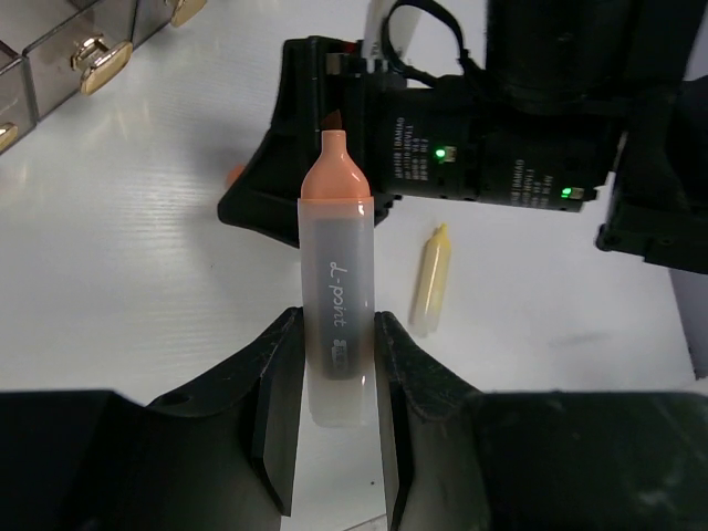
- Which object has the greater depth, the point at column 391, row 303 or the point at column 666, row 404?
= point at column 391, row 303
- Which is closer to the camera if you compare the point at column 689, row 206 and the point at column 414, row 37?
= point at column 689, row 206
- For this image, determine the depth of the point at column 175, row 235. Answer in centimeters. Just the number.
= 27.7
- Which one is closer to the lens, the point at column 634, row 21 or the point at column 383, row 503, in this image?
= point at column 634, row 21
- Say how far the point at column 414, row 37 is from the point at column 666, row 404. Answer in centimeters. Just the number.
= 47.8
